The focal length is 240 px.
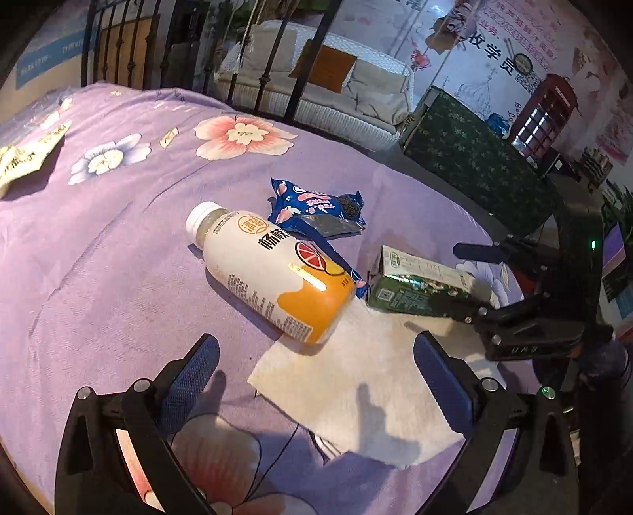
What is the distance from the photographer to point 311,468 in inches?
4.97

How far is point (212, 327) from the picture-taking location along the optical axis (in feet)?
0.539

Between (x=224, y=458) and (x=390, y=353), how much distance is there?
162 mm

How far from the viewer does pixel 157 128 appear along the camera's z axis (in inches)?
10.94

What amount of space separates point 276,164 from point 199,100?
28.9 centimetres

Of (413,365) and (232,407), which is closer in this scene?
(232,407)

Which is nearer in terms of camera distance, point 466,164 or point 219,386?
point 219,386

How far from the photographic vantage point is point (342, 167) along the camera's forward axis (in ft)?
1.108

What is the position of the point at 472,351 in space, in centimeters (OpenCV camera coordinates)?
(18.0, 9.9, 23.0)

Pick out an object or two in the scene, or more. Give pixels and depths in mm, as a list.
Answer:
- napkin (356,396): 170 mm
- bottle (272,273): 153 mm

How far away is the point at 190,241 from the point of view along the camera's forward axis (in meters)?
0.197

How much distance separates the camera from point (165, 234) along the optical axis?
189mm

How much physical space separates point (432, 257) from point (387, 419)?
228mm

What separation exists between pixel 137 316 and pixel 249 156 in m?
0.236

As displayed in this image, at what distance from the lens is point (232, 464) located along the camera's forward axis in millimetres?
111

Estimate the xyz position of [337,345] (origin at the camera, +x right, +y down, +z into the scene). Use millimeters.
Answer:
(17, 64, 193)

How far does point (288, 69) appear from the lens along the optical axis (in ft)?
4.095

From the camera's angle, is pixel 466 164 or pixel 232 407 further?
pixel 466 164
